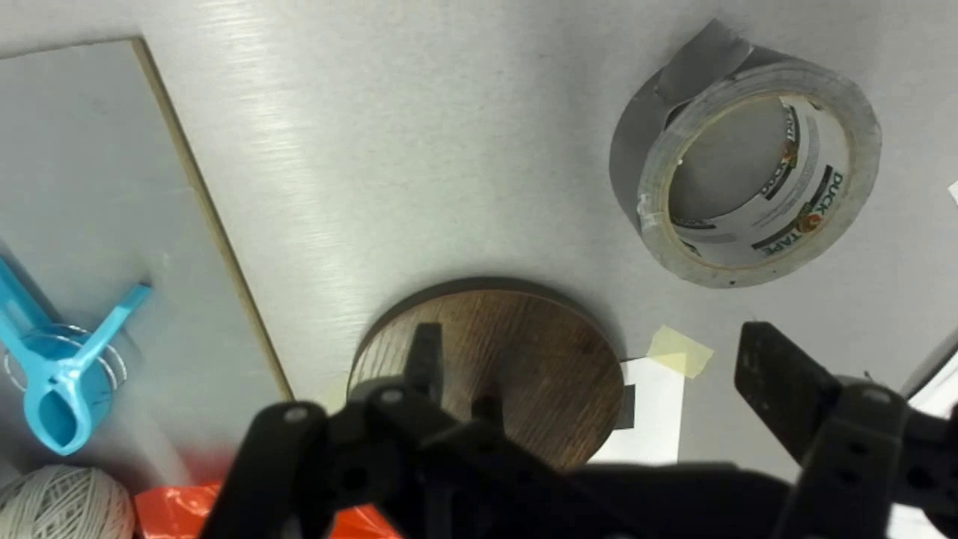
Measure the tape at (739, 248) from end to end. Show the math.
Physical size ≈ 10.8 cm
Endpoints: (622, 116), (855, 217)
Size in pixels = √((855 − 622)² + (217 − 116)²) = 254 px
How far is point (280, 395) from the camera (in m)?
0.34
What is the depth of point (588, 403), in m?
0.34
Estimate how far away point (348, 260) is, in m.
0.30
